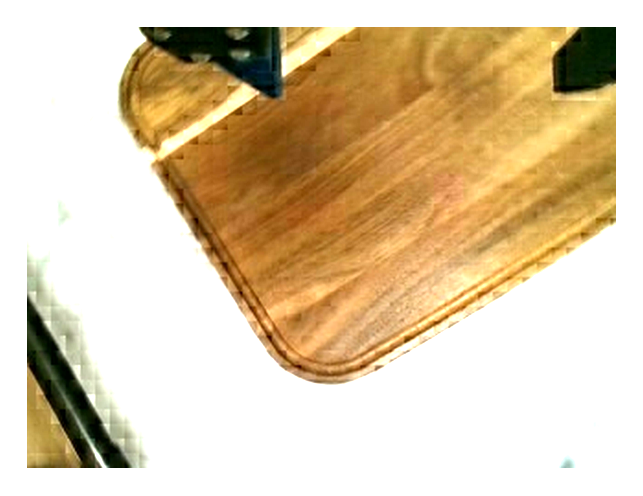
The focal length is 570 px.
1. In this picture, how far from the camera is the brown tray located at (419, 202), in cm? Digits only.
41.5
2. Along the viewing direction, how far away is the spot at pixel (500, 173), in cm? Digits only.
41.3
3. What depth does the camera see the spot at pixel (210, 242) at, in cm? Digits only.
42.8
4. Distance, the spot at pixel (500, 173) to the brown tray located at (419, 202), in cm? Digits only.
6.1
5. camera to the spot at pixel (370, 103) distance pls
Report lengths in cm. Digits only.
42.6
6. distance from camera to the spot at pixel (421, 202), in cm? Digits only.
41.5
